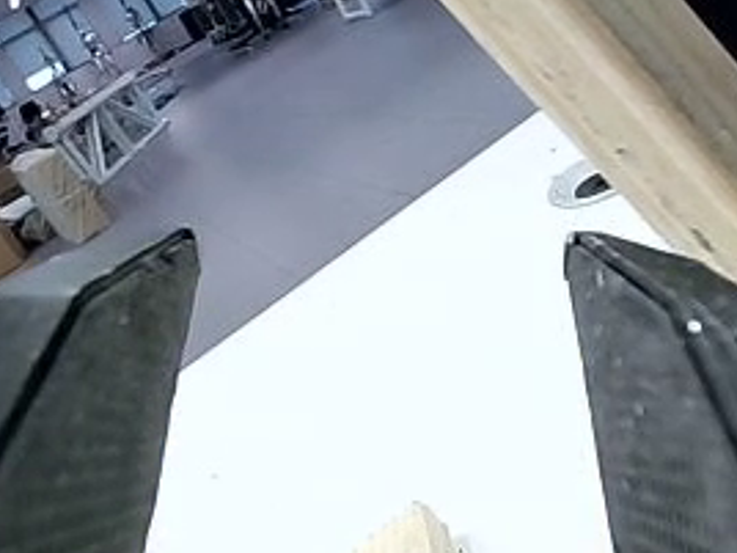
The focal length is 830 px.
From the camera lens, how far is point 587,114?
15.7 cm

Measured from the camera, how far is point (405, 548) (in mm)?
248

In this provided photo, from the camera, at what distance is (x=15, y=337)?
7.1 centimetres

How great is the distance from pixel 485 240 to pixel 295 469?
0.163 m

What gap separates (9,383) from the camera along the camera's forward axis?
6.6 cm

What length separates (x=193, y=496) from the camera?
0.378 metres

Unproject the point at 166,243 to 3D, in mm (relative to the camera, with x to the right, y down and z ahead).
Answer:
(-23, -4, 95)

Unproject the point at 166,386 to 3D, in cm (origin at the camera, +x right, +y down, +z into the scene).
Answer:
(-2.2, 1.2, 9.3)

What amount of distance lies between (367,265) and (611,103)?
35.1 cm

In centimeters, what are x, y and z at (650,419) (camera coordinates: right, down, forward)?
(2.5, 1.3, 7.4)

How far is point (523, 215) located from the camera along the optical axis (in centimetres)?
44.6

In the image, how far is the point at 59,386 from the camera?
0.069 m

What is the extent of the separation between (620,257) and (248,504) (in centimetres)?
29.1

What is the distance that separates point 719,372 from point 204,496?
0.336 metres

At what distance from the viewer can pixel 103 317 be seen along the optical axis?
0.252 feet

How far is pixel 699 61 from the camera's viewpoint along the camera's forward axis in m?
0.141

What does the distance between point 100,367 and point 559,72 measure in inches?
4.19
